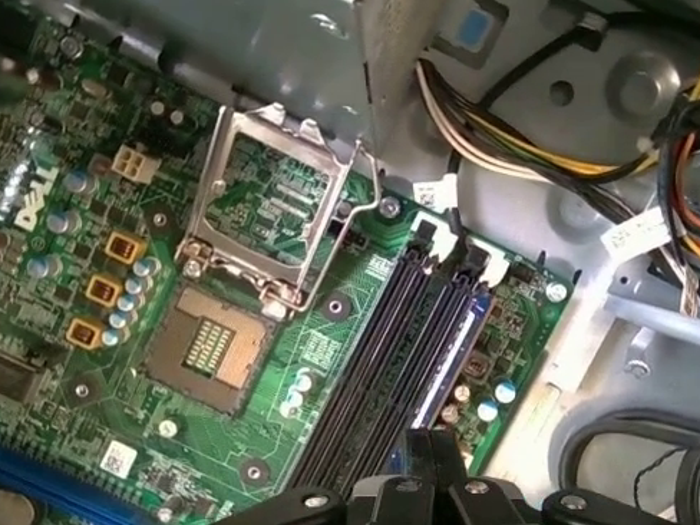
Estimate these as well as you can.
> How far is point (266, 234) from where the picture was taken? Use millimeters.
220mm
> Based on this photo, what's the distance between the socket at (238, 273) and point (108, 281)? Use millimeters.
49mm
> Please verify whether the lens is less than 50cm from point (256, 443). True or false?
True
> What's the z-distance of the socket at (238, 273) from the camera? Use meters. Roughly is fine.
0.21m
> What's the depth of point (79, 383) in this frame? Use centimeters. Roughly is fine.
23cm
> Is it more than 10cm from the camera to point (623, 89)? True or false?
True
